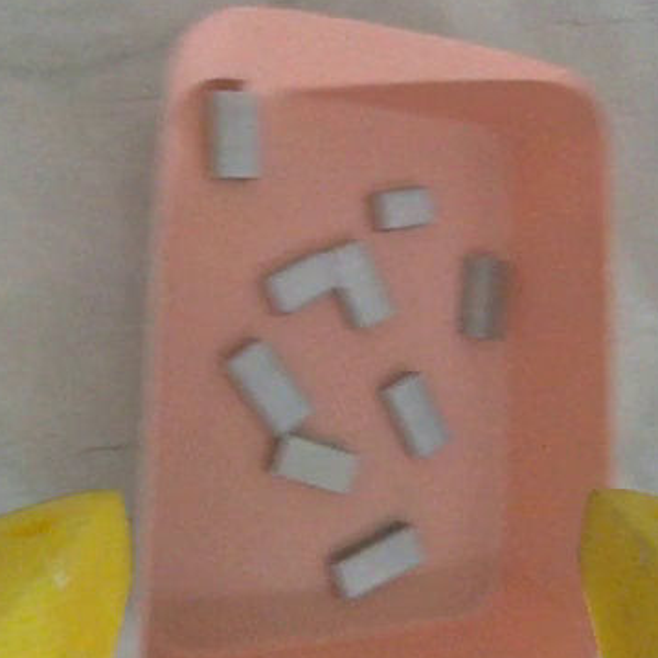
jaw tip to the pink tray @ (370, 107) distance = 16.5 centimetres
